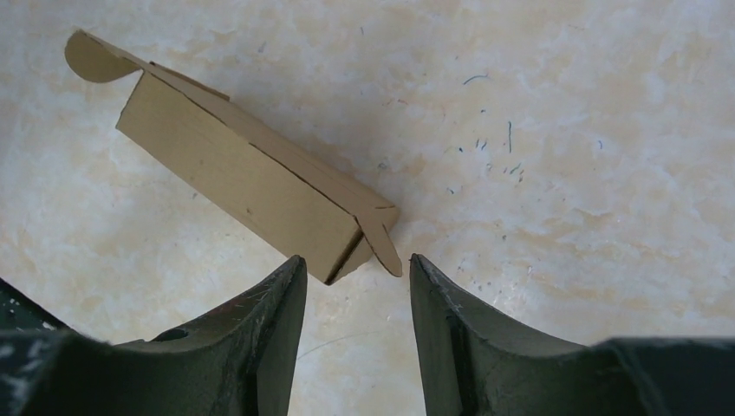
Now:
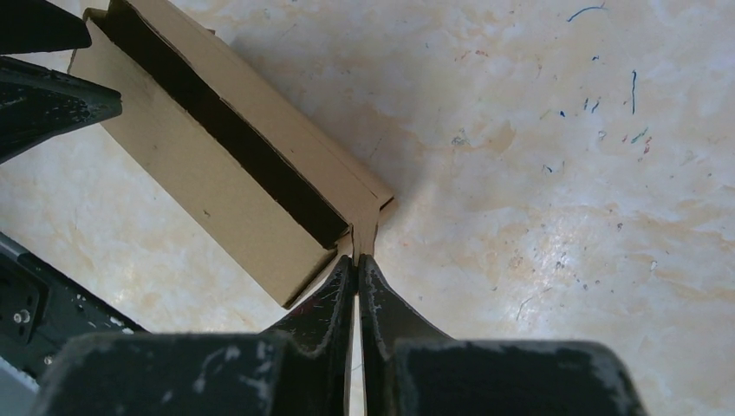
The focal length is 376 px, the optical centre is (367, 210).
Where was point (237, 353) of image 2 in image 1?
on the gripper
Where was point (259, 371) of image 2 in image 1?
on the gripper
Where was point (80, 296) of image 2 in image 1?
[13, 301]
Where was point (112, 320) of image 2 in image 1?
[44, 325]
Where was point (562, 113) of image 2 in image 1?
[460, 149]
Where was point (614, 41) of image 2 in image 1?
[496, 100]
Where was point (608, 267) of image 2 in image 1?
[496, 271]
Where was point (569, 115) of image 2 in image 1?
[465, 151]
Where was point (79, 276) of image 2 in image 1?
[18, 280]
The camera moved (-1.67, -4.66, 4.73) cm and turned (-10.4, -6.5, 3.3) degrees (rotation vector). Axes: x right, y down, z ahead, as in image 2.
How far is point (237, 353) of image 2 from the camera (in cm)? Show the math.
Match in image 1: it moves with the camera, so can't triangulate
Depth: about 3.2 cm
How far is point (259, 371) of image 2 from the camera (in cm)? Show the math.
Match in image 1: it moves with the camera, so can't triangulate
Depth: about 3.1 cm
